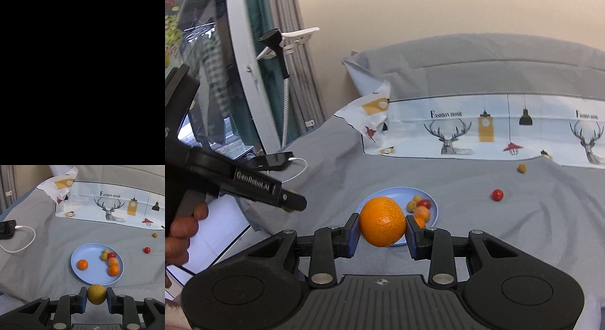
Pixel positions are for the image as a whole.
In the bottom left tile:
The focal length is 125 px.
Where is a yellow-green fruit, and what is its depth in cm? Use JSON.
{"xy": [97, 294], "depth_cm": 12.2}
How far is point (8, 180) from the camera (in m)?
0.609
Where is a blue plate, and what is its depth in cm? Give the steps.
Pixel: (82, 252)
Edge pixels: (70, 262), (123, 265)
Apparent span = √((123 − 70)² + (265 − 262)²) = 53 px
True span ≈ 19.6 cm
Distance from the camera = focal length × true span ÷ apparent span = 125 × 19.6 ÷ 53 = 46.2 cm
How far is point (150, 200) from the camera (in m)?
0.688
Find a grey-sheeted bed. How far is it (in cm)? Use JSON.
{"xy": [51, 241], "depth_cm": 50.2}
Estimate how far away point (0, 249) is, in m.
0.256
